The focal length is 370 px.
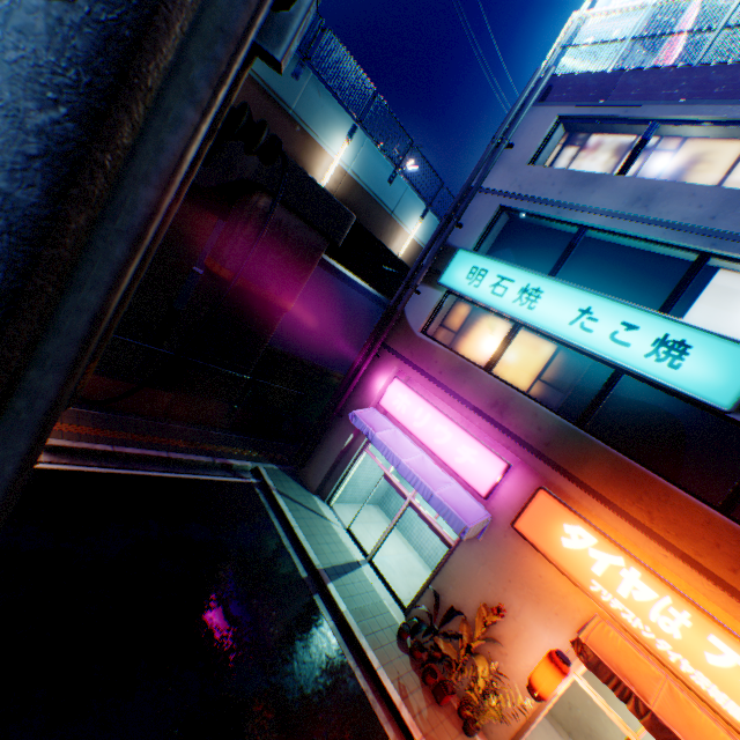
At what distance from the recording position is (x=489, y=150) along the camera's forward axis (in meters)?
12.0

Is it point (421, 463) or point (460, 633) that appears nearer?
point (460, 633)

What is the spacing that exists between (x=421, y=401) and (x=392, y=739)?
7.55m

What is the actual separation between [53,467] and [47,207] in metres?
10.5

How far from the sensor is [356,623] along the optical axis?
8.90 metres

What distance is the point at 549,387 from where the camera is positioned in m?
9.67

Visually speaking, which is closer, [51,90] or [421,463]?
[51,90]

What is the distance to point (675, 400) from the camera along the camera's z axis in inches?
315

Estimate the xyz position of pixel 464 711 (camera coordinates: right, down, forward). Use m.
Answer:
(2.08, 7.52, 8.15)

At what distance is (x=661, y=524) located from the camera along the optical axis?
7094 mm

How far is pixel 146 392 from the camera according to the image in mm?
11234

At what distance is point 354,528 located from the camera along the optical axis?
12562 millimetres

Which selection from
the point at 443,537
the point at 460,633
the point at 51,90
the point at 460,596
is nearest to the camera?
the point at 51,90

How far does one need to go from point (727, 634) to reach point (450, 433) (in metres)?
6.27

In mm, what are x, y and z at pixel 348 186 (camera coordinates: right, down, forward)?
(-832, -7124, 14383)

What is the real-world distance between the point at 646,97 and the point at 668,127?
1.04 metres

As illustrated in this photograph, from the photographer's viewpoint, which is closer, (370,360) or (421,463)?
(421,463)

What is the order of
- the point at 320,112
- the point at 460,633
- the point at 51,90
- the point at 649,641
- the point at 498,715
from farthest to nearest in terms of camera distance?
the point at 320,112 → the point at 460,633 → the point at 498,715 → the point at 649,641 → the point at 51,90

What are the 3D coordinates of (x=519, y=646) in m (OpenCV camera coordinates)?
(3.32, 6.14, 8.20)

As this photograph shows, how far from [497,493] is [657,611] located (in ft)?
11.6

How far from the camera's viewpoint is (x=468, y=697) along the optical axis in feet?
26.3

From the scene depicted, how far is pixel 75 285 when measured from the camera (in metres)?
0.69

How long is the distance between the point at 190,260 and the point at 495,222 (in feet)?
60.6
